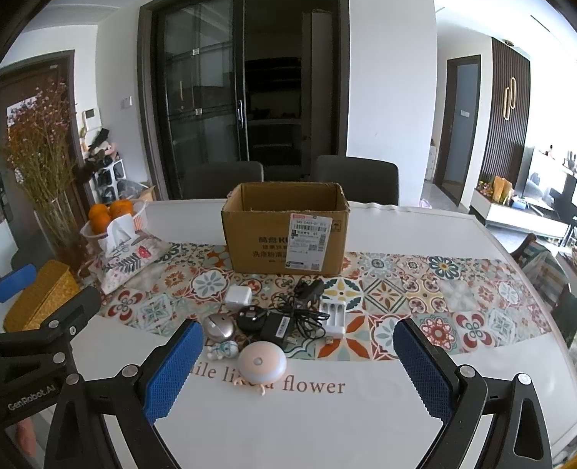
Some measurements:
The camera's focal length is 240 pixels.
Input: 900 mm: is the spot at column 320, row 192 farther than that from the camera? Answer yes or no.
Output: no
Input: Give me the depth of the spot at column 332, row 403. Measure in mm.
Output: 267 mm
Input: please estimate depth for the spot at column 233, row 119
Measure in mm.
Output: 1592 mm
